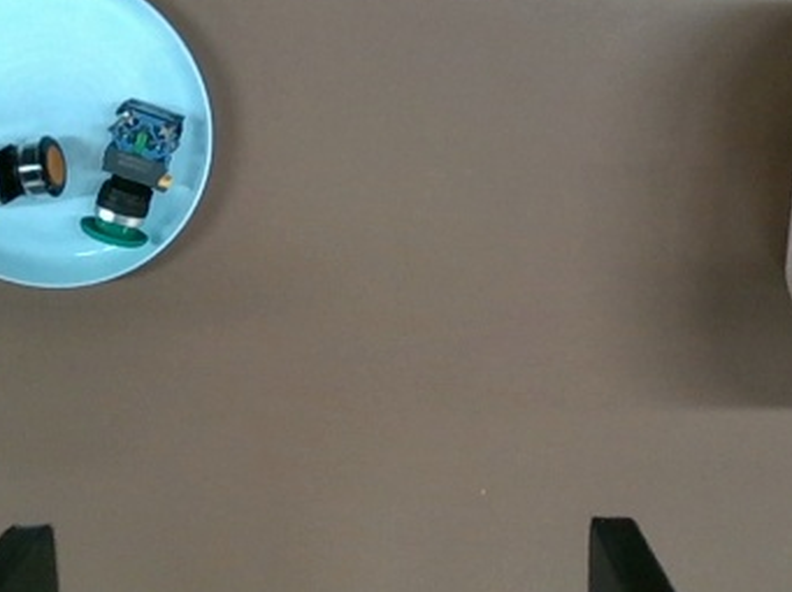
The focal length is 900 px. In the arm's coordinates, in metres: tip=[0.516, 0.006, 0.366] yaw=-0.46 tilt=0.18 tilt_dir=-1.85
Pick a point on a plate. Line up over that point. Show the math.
Plate: at (19, 49)
Going straight down, the gripper lands at: (347, 140)
Gap right in the picture ~ -0.182 m
Gap up in the picture ~ 0.056 m
Picture right, in the arm's axes = (cos(yaw), sin(yaw)) = (cos(-0.46), sin(-0.46)) = (0.896, -0.444)
Picture up, in the arm's axes = (-sin(yaw), cos(yaw)) = (0.444, 0.896)
Move = gap right * picture right + gap up * picture up = -0.182 * (0.896, -0.444) + 0.056 * (0.444, 0.896) = (-0.138, 0.131) m
Goal = tip + move = (0.516, 0.006) + (-0.138, 0.131) = (0.378, 0.137) m
Distance to move = sqrt((-0.138)**2 + 0.131**2) = 0.190 m
Lined up to begin with (within 0.02 m)? 0.190 >= 0.02, so no
